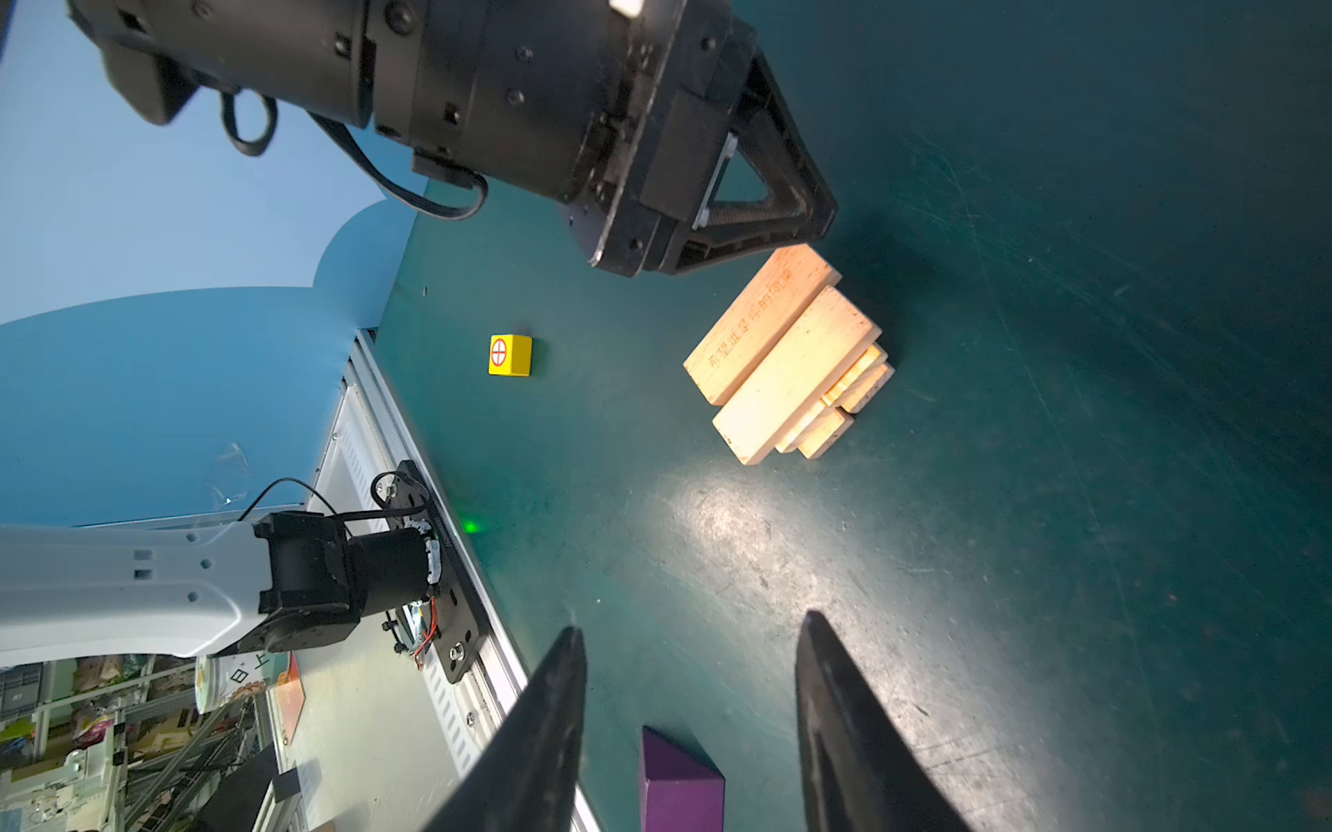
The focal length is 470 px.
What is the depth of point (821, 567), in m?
0.220
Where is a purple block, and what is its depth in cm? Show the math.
Location: (682, 790)
Edge pixels: (640, 780), (723, 780)
Size in pixels = 723 − 640 = 83 px
Physical size ≈ 4.3 cm
Distance = focal length × physical size / size in pixels = 470 × 4.3 / 83 = 24.3 cm
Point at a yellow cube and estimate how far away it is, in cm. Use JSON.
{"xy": [510, 348], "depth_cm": 35.7}
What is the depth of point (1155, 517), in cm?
15.4
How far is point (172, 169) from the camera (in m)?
0.417
